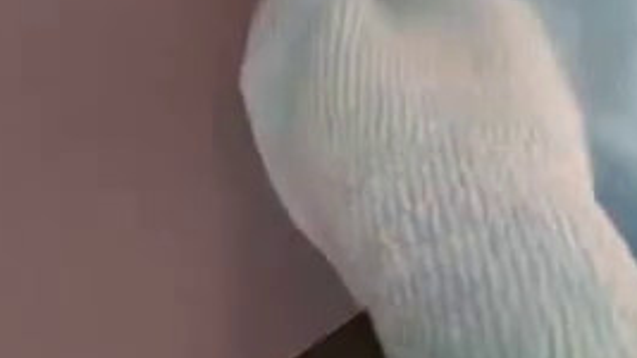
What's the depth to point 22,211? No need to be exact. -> 162 millimeters.
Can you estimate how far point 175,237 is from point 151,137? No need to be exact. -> 23 millimeters.
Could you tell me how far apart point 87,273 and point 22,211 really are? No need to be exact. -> 18 millimeters.
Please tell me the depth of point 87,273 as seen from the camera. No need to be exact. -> 157 millimeters.
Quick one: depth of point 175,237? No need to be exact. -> 161 millimeters.
